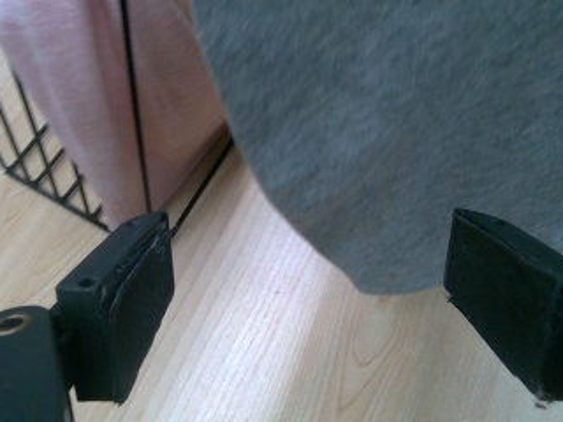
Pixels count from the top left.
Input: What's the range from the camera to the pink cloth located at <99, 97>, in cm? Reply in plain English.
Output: The camera is separated from the pink cloth located at <99, 97> by 17.6 cm.
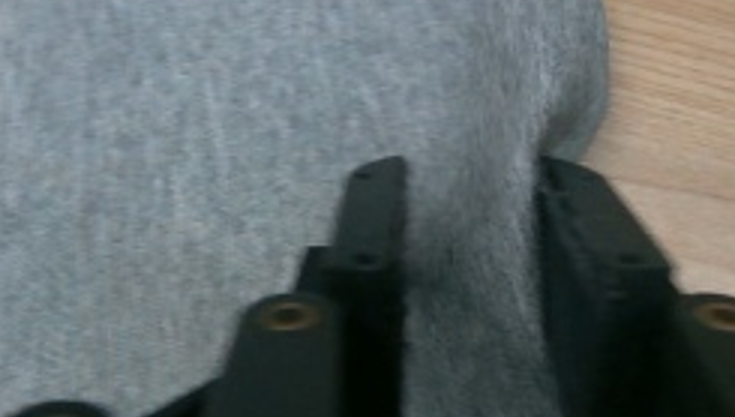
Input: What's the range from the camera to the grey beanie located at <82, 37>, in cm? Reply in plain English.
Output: The camera is separated from the grey beanie located at <82, 37> by 13.1 cm.
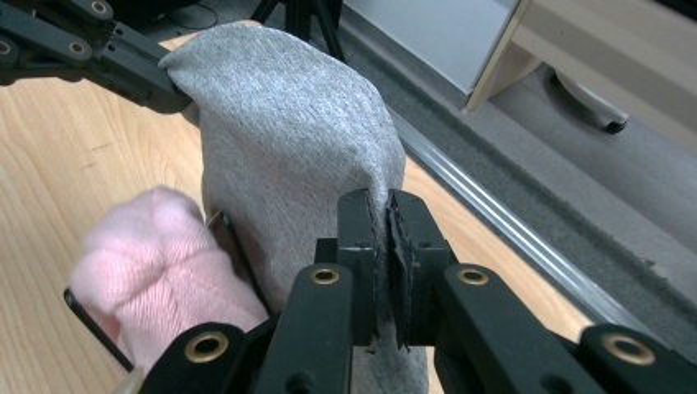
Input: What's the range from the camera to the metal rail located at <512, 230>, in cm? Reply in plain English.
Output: The camera is separated from the metal rail located at <512, 230> by 114.3 cm.
